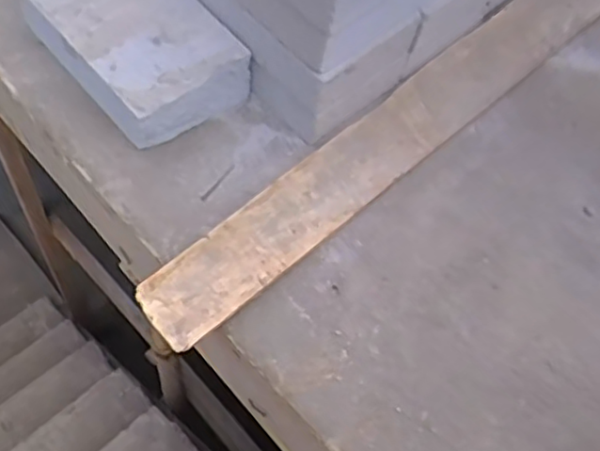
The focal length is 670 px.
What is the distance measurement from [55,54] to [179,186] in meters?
0.315

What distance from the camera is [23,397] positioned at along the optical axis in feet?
8.141

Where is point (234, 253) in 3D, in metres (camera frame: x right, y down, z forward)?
(-0.094, 0.041, 0.939)

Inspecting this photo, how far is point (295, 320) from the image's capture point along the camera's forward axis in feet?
3.039

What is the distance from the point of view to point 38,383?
8.120 ft

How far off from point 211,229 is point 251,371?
21.6 centimetres

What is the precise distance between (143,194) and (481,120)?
1.841 ft

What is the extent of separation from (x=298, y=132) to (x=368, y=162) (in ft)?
0.388

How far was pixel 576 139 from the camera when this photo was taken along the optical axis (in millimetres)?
1150

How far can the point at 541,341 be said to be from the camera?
95.0 centimetres

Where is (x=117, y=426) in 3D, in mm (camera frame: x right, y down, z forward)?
(-650, 710, 2275)

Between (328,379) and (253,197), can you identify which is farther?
(253,197)

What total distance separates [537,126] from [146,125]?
24.96 inches

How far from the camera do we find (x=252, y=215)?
975 mm

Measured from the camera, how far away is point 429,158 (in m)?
1.079

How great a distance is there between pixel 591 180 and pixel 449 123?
238 mm

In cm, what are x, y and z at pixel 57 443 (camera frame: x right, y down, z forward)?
(-83.4, 75.0, 218.4)

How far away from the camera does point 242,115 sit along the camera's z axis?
108.8 cm

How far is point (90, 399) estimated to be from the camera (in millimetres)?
2251
